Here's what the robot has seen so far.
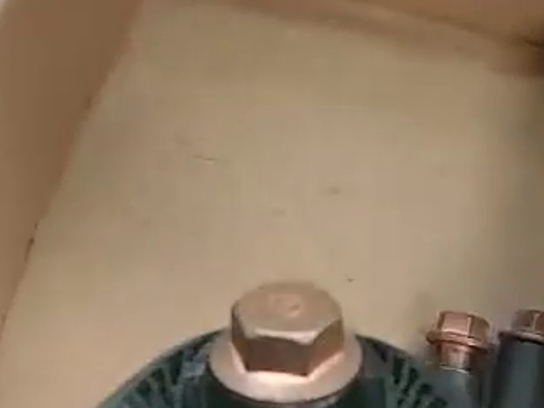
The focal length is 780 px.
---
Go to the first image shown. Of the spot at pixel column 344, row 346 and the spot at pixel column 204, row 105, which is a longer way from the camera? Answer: The spot at pixel column 204, row 105
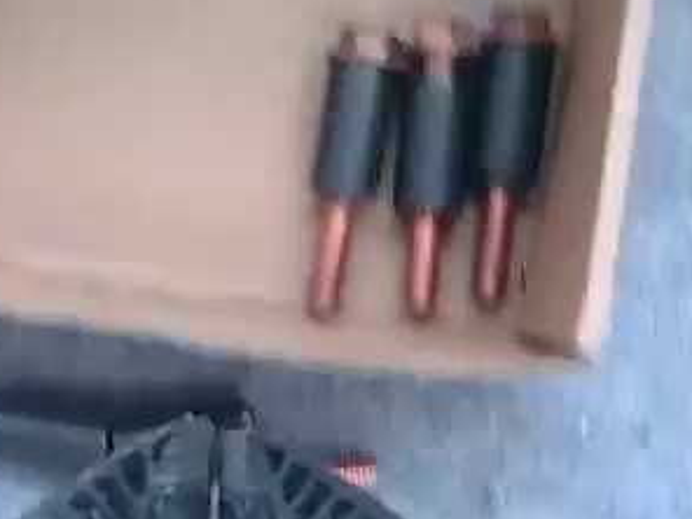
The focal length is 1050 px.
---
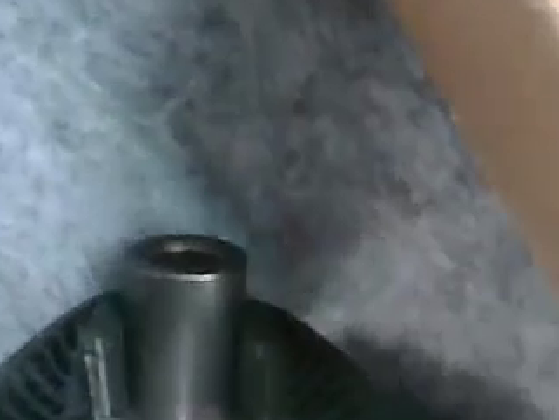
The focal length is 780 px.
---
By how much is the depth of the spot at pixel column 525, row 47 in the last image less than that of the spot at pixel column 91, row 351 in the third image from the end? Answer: 19.7 centimetres
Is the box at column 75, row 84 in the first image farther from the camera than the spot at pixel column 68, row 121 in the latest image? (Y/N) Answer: Y
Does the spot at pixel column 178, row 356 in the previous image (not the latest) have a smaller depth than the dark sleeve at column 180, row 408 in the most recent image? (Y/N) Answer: N
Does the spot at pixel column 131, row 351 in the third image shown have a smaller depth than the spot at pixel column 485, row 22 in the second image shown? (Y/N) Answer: Y
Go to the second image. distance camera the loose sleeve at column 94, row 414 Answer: 28.9 centimetres
